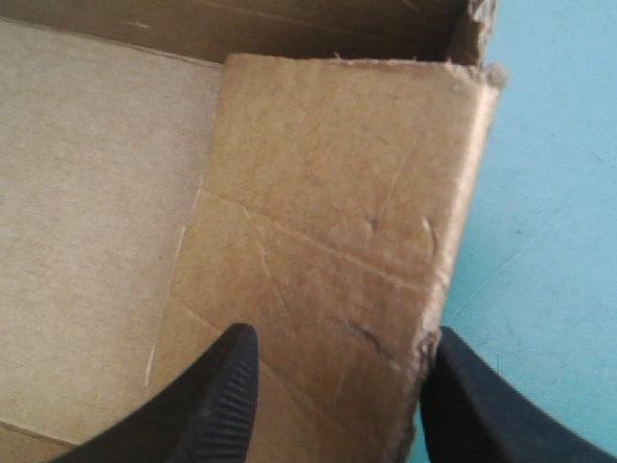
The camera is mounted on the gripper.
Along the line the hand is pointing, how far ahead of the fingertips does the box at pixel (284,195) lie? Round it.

around 3 cm

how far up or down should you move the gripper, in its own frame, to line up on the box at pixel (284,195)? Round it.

up 3 cm

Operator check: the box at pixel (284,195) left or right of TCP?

left

